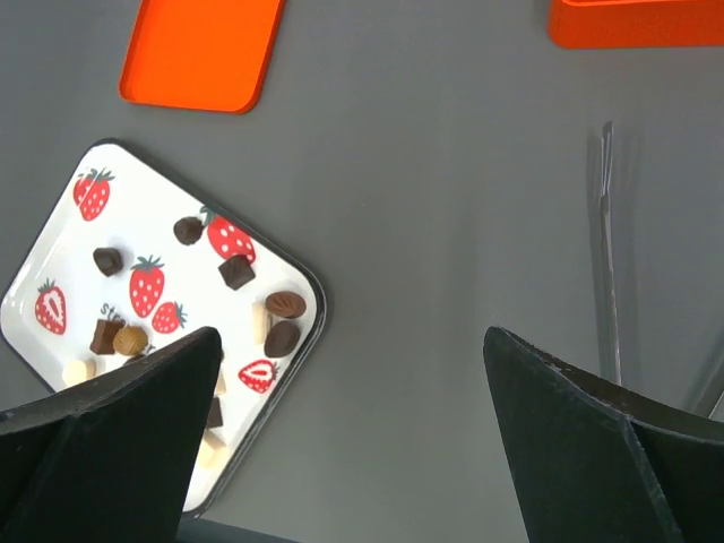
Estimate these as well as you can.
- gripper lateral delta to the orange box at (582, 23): 16.9 centimetres right
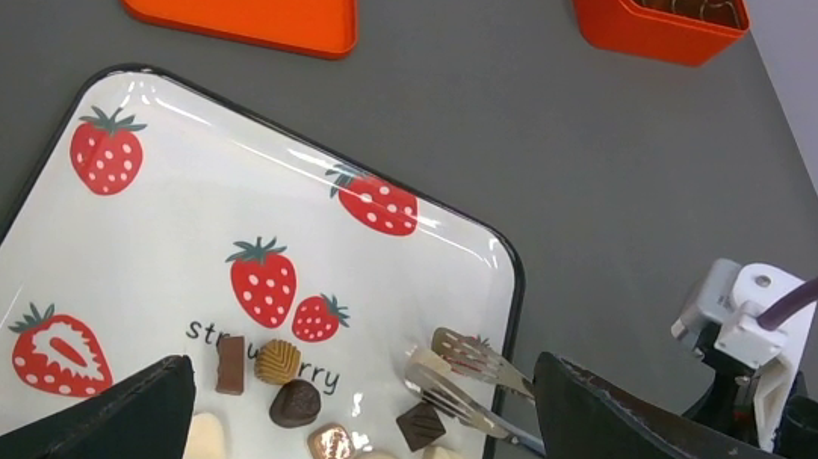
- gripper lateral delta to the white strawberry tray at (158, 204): 13.8 centimetres left
